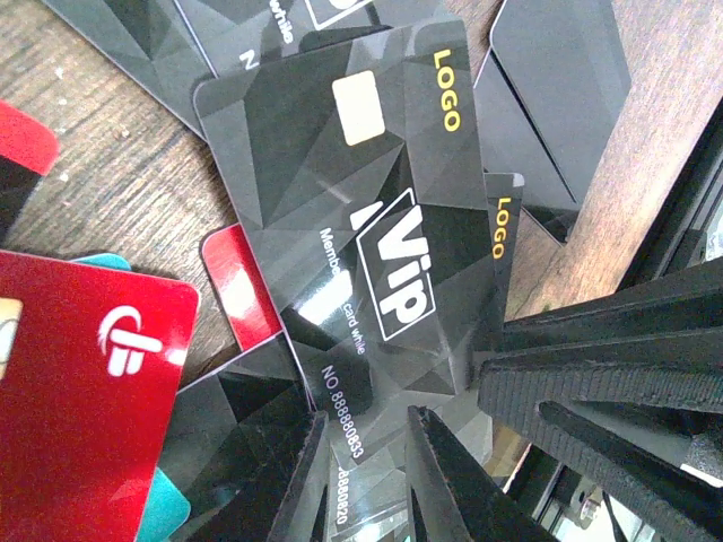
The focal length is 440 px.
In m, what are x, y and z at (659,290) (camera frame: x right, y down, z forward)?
(0.074, 0.004, 0.110)

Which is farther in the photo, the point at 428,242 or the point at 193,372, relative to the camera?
the point at 428,242

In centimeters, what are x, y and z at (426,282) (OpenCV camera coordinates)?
(1.3, 0.2, 9.9)

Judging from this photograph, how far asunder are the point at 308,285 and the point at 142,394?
0.032 m

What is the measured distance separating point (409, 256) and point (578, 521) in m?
0.251

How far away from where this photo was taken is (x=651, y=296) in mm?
109

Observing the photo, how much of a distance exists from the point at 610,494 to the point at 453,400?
4.2 cm

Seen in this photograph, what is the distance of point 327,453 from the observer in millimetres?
93

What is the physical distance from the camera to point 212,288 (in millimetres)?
75

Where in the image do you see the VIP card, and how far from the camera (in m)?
[373, 226], 0.086 m

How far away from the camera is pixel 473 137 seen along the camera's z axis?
0.307 feet

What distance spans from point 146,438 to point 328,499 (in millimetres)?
43

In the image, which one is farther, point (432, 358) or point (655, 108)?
point (655, 108)

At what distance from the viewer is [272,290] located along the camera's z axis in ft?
0.258

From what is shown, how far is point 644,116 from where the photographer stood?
19.2 cm

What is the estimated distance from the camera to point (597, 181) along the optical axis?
6.88 inches

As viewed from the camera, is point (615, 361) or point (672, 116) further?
point (672, 116)

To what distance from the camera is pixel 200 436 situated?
3.02 inches
